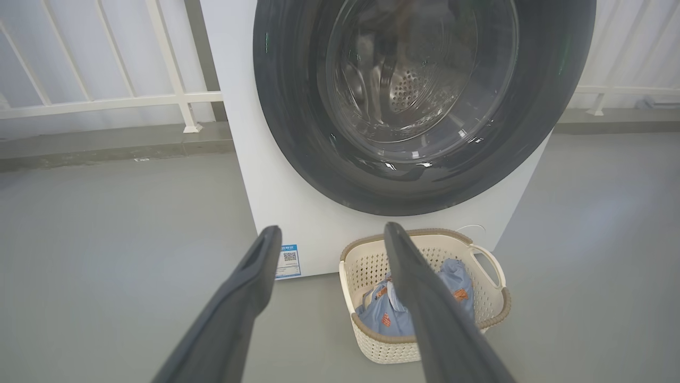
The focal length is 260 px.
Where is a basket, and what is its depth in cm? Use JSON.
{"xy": [494, 303], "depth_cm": 45.2}
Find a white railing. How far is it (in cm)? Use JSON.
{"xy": [106, 99], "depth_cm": 95.7}
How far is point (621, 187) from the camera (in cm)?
94.5
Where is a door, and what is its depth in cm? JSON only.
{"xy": [298, 133], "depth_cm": 37.9}
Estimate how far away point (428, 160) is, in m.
0.468
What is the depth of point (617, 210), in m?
0.832
